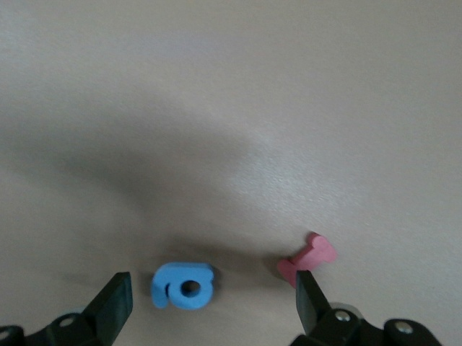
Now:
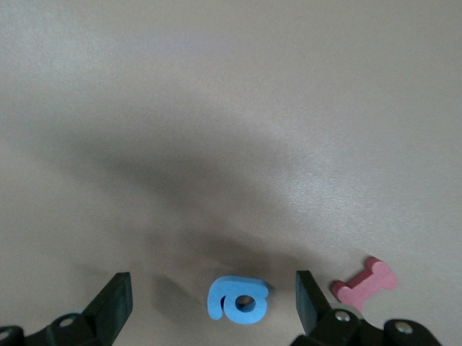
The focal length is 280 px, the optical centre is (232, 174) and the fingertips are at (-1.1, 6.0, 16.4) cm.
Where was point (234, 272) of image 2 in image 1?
[179, 258]
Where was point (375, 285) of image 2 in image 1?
[315, 259]
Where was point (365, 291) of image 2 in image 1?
[307, 266]
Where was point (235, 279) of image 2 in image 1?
[181, 265]
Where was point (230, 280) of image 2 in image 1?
[175, 266]
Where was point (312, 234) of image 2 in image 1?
[255, 214]
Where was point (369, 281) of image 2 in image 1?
[311, 256]
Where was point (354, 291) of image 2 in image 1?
[296, 267]
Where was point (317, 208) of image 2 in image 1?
[258, 188]
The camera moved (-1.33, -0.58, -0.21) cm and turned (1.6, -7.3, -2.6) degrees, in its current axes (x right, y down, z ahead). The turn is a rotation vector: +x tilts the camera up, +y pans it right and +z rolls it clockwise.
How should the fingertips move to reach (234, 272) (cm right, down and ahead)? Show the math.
Match in image 1: (179, 258)
Lens distortion: small
Corrected for the turn = (179, 258) rotated by (-1.6, 7.3, 2.6) degrees = (211, 263)
Parallax in x = 211 − 234 = -23 px
Pixels from centre = 211 − 232 = -21 px
Depth = (focal length × move right − pixels from centre × move ahead) ÷ parallax = (280 × (-1.33) − (-21) × (-0.21)) ÷ (-23) = (-372.4 − 4.41) ÷ (-23) = -376.81 ÷ (-23) = 16.4 cm
Right of the camera = (x − centre x) × depth ÷ focal length = (234 − 232) × 16.4 ÷ 280 = 0.1 cm
Down from the camera = (y − centre y) × depth ÷ focal length = (272 − 174) × 16.4 ÷ 280 = 5.7 cm
From the fingertips = (right, down, depth) − fingertips = (0.1, 5.7, 16.4) − (-1.1, 6.0, 16.4) = (1.2, -0.3, 0.0) cm
Would closing now pinch that exact spot? yes
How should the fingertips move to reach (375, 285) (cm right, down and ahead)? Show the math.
Match in image 1: (315, 259)
Lens distortion: small
Corrected for the turn = (315, 259) rotated by (-1.6, 7.3, 2.6) degrees = (352, 277)
Parallax in x = 352 − 375 = -23 px
Pixels from centre = 352 − 232 = 120 px
Depth = (focal length × move right − pixels from centre × move ahead) ÷ parallax = (280 × (-1.33) − 120 × (-0.21)) ÷ (-23) = (-372.4 − (-25.2)) ÷ (-23) = -347.2 ÷ (-23) = 15.1 cm
Right of the camera = (x − centre x) × depth ÷ focal length = (375 − 232) × 15.1 ÷ 280 = 7.7 cm
Down from the camera = (y − centre y) × depth ÷ focal length = (285 − 174) × 15.1 ÷ 280 = 6.0 cm
From the fingertips = (right, down, depth) − fingertips = (7.7, 6.0, 15.1) − (-1.1, 6.0, 16.4) = (8.8, 0.0, -1.3) cm
Would closing now pinch that exact spot? no
